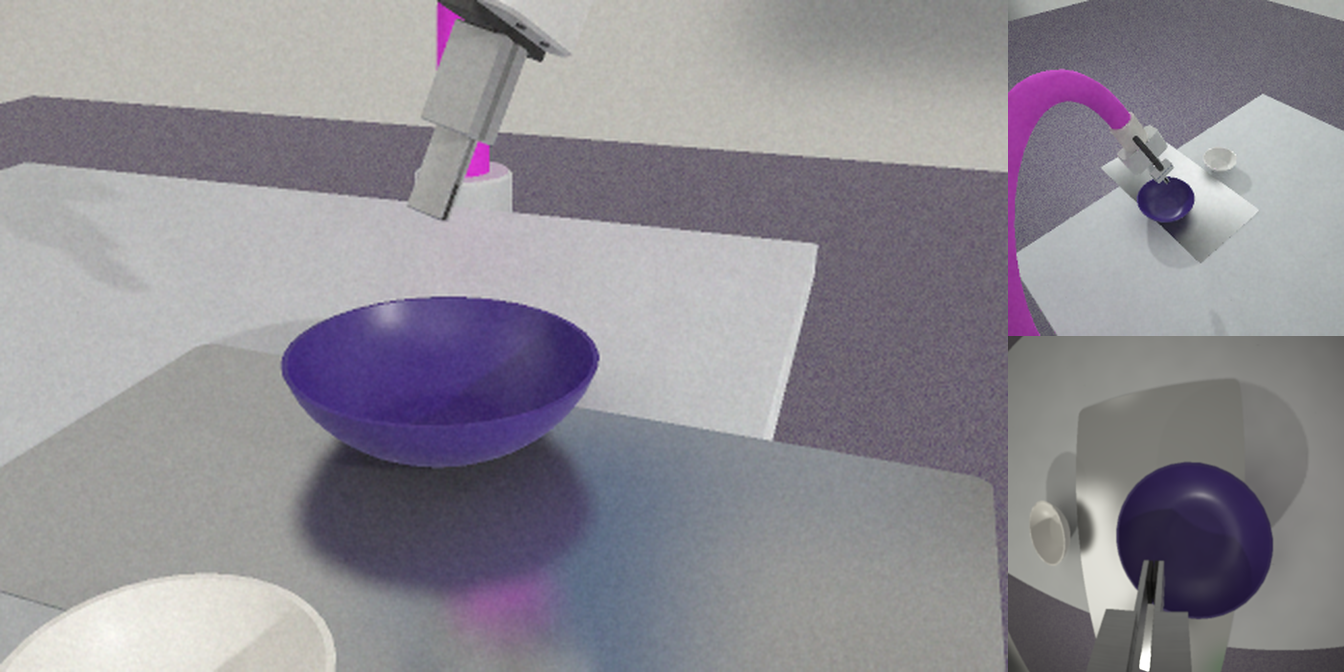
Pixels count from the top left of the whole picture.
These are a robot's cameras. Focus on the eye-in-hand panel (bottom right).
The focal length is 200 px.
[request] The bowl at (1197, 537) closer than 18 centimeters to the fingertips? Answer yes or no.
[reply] Yes.
